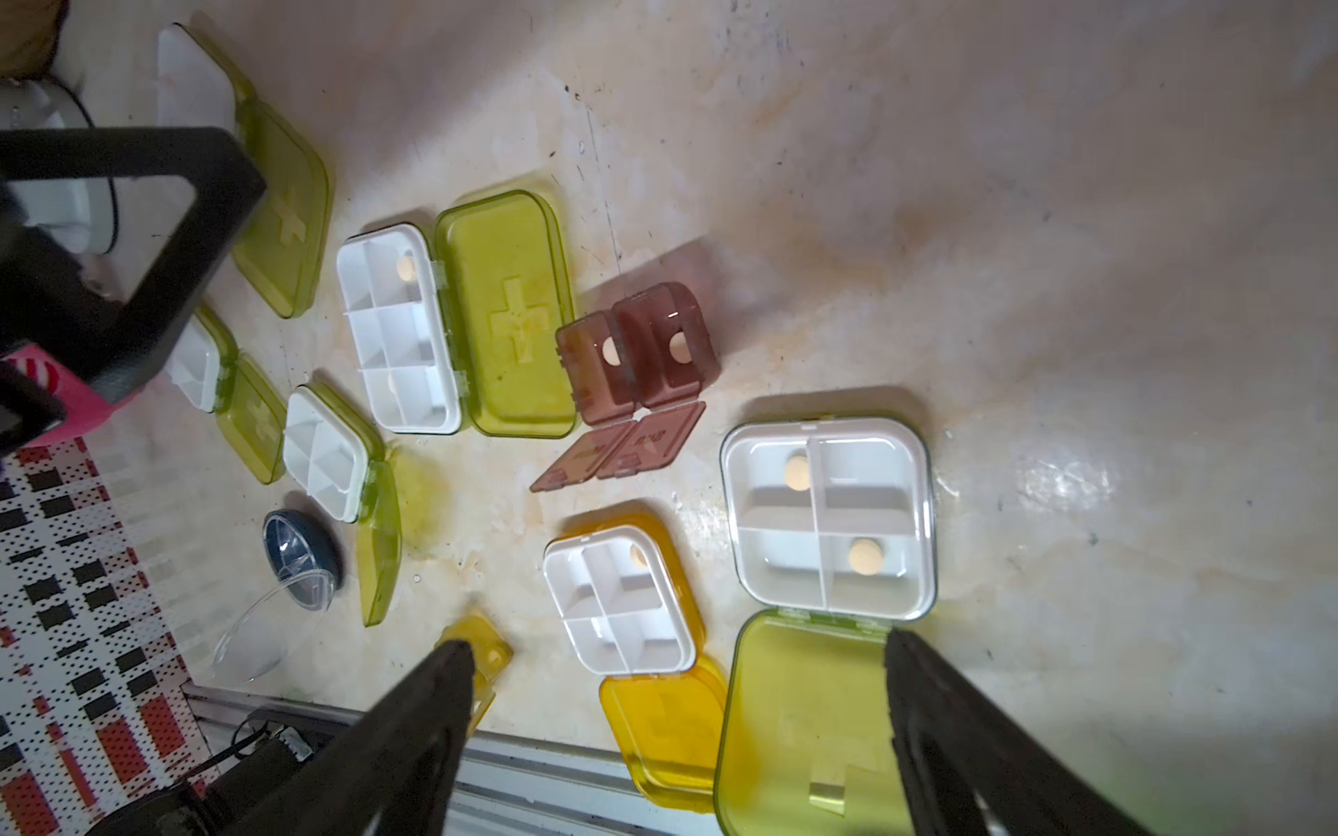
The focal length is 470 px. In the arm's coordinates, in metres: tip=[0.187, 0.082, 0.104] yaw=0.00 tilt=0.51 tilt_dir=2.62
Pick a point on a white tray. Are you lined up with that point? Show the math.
White tray: at (866, 497)
Spot straight below the gripper: (779, 506)
Gap right in the image ≈ 0.029 m
Gap up in the image ≈ 0.008 m
Image right, in the arm's axes = (cos(yaw), sin(yaw)) = (cos(0.00), sin(0.00)) = (1.000, 0.000)
Image up, in the arm's axes = (-sin(yaw), cos(yaw)) = (0.000, 1.000)
Move = gap right * image right + gap up * image up = 0.029 * (1.000, 0.000) + 0.008 * (0.000, 1.000) = (0.029, 0.008) m
New position = tip + move = (0.187, 0.082) + (0.029, 0.008) = (0.216, 0.090) m
Length of the move = sqrt(0.029^2 + 0.008^2) = 0.030 m
Lined up (within 0.02 m)? 0.030 >= 0.02, so no
